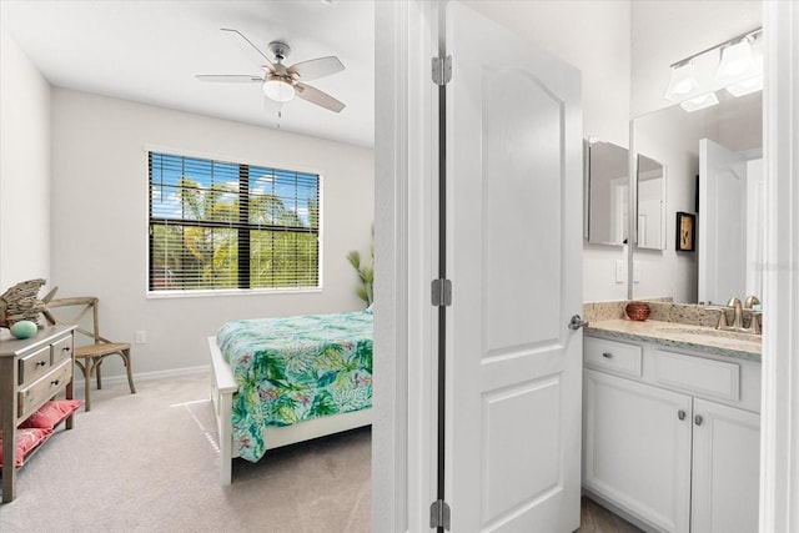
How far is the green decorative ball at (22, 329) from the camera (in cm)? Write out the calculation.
Edges: (10, 329), (38, 329)
Real size ≈ 16.0 cm
Size in pixels = 38 - 10 = 28 px
Focal length ≈ 390 px
Distance from the camera = focal length × real size / size in pixels = 390 × 16.0 / 28 = 222.9 cm
